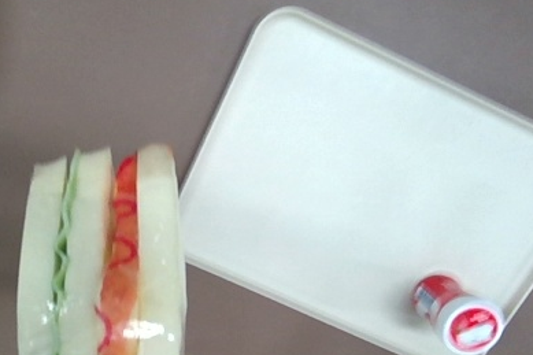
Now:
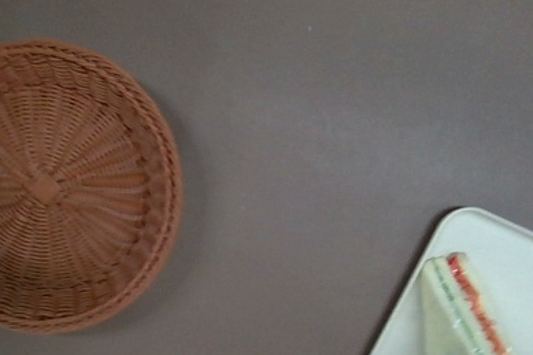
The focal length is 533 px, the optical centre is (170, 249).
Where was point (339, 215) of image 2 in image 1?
[143, 22]
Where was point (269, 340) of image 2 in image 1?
hidden
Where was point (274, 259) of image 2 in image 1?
[75, 76]
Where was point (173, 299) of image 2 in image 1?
out of view
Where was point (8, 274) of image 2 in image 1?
out of view
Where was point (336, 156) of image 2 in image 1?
out of view
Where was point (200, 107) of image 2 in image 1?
out of view
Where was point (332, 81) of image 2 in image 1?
out of view
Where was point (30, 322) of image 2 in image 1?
out of view
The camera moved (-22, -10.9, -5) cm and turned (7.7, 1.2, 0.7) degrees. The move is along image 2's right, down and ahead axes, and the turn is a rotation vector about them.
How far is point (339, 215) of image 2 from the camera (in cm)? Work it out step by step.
Same point in image 1: (143, 22)
Lens distortion: small
With the camera's turn undone = (143, 22) rotated by (-7.7, -1.2, -0.7) degrees = (131, 103)
Shift in x = 131 - 339 = -208 px
Pixels from centre = 131 - 170 = -39 px
Depth = (focal length * move right - pixels from centre * move ahead) / shift = (533 * (-22) - (-39) * (-5)) / (-208) = (-11726 - 195) / (-208) = -11921 / (-208) = 57.3 cm
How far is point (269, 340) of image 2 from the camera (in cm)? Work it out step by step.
Same point in image 1: hidden, so can't triangulate
Depth by eye ≈ 60.1 cm
